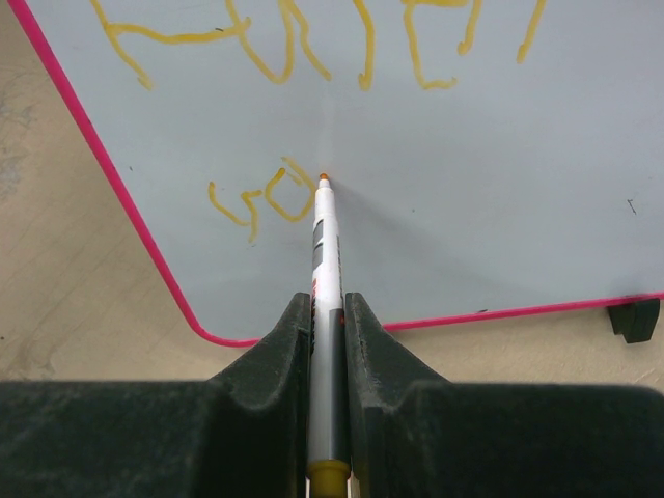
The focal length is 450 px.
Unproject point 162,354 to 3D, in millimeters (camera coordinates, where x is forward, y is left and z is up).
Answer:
(311, 118, -73)

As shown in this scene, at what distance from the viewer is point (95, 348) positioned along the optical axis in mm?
318

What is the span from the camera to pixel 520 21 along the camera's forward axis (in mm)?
164

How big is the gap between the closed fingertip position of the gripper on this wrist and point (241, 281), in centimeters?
11.2

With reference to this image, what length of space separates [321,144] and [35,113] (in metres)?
0.31

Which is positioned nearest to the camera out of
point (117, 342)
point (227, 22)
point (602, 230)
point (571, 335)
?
point (227, 22)

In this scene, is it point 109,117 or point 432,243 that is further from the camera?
point 432,243

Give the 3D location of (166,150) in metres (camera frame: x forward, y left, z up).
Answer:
(0.199, 0.073, 0.043)

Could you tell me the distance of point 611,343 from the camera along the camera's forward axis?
10.66 inches

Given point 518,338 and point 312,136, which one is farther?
point 518,338

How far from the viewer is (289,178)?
0.684ft

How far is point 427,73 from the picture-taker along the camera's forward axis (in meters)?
0.18

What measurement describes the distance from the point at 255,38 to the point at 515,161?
0.12m

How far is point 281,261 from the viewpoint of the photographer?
240 millimetres

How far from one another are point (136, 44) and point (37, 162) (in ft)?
0.83

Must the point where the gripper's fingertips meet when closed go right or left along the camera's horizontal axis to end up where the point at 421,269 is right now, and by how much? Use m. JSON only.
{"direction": "right", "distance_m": 0.049}

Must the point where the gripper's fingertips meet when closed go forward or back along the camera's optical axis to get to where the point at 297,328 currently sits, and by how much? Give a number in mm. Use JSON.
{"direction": "back", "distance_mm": 41}

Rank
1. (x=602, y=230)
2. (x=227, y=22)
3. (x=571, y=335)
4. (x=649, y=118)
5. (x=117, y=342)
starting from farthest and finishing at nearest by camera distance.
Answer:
1. (x=117, y=342)
2. (x=571, y=335)
3. (x=602, y=230)
4. (x=649, y=118)
5. (x=227, y=22)

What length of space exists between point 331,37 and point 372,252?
106mm

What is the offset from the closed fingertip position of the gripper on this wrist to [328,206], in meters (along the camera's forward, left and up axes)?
(0.032, 0.001, 0.035)

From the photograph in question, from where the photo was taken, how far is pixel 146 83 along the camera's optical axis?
180 mm

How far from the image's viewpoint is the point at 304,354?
3.92 inches

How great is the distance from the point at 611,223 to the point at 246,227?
18.2 centimetres

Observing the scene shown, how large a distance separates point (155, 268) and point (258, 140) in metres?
0.17

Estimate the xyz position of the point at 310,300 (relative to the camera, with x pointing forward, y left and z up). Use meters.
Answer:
(0.137, 0.006, -0.016)

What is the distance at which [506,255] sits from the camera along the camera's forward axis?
0.770ft

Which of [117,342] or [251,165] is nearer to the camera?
[251,165]
